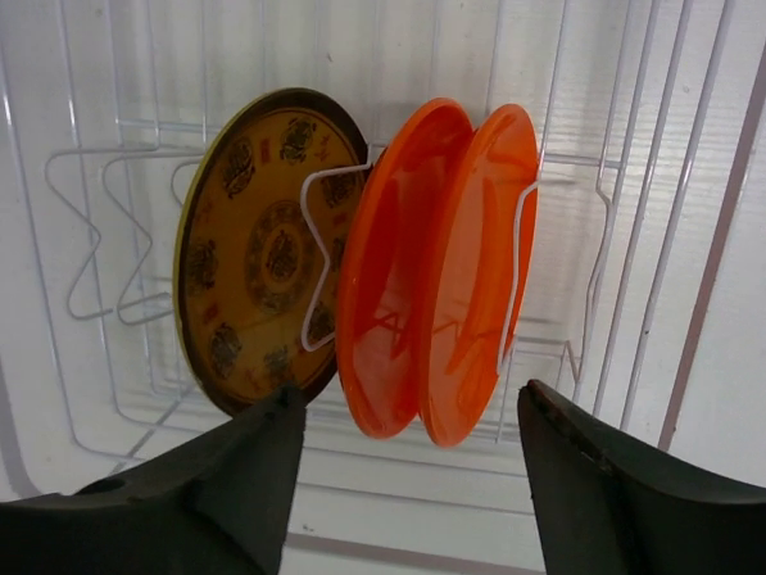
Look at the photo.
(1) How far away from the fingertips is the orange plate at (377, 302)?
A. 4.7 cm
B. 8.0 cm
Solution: A
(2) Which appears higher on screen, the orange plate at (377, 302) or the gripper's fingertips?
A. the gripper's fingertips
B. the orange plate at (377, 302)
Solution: B
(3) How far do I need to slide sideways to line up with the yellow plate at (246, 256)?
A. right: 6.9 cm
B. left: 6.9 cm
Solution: B
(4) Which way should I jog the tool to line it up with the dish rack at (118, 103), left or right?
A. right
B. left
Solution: B
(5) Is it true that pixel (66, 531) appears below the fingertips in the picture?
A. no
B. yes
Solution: B
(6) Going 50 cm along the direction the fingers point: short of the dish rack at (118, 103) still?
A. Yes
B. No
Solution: B
